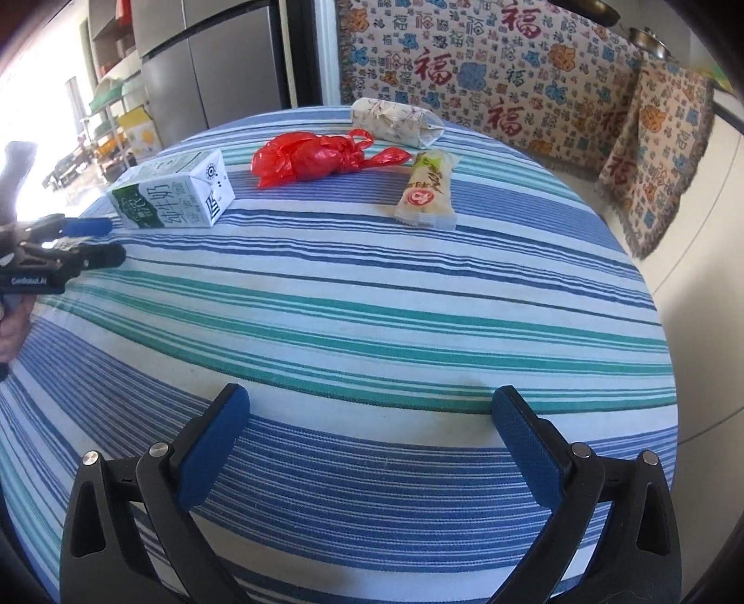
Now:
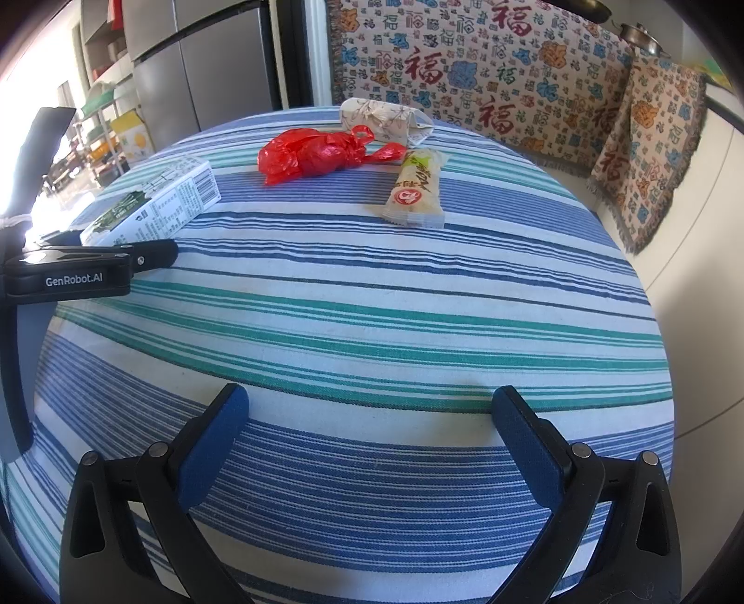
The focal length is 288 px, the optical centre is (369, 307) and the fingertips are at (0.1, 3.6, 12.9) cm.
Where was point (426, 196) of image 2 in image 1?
[438, 197]
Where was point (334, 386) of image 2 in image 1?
[345, 385]
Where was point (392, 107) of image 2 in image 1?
[403, 107]
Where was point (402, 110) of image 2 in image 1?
[414, 111]
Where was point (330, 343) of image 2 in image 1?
[342, 342]
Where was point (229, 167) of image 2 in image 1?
[238, 164]
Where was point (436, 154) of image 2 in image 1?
[448, 155]
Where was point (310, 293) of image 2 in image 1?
[322, 292]
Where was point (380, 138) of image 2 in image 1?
[390, 138]
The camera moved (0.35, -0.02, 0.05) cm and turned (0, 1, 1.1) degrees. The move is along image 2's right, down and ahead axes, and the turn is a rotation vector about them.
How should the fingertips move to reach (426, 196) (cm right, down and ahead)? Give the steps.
In image 1: (438, 197)
Lens distortion: small
Without the rotation = (438, 197) rotated by (0, -1, -1.1) degrees = (431, 196)
Parallax in x = 431 − 426 = 5 px, too small to triangulate
Depth by eye ≈ 17.9 cm
Right of the camera ≈ 3.8 cm
Down from the camera ≈ -7.4 cm
Offset = (right, down, depth) − fingertips = (3.8, -7.4, 17.9) − (0.1, 3.6, 12.9) = (3.7, -11.0, 5.0) cm
Is that point where the fingertips would close? no
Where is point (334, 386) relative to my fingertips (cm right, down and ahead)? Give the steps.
In image 1: (345, 385)
Lens distortion: small
Without the rotation = (345, 385) rotated by (0, -1, -1.1) degrees = (341, 386)
Parallax in x = 341 − 334 = 7 px, too small to triangulate
Depth by eye ≈ 11.9 cm
Right of the camera = (x − centre x) × depth ÷ focal length = (334 − 369) × 11.9 ÷ 288 = -1.4 cm
Down from the camera = (y − centre y) × depth ÷ focal length = (386 − 307) × 11.9 ÷ 288 = 3.3 cm
Offset = (right, down, depth) − fingertips = (-1.4, 3.3, 11.9) − (0.1, 3.6, 12.9) = (-1.5, -0.3, -1.0) cm
Is that point where the fingertips would close? yes
